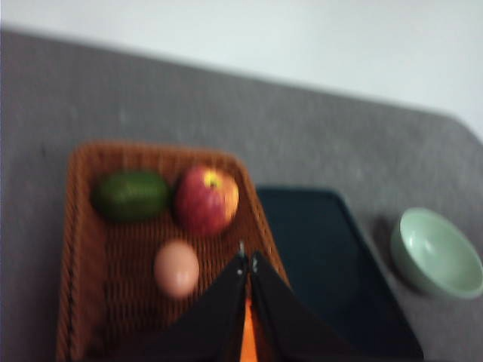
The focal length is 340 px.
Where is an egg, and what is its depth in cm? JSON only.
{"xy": [176, 268], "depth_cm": 32.0}
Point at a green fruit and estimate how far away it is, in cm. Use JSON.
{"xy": [130, 195], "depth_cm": 34.4}
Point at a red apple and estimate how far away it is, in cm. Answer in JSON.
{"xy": [206, 199], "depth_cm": 35.7}
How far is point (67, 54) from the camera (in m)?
0.562
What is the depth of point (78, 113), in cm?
48.0
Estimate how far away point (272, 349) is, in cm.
7.6
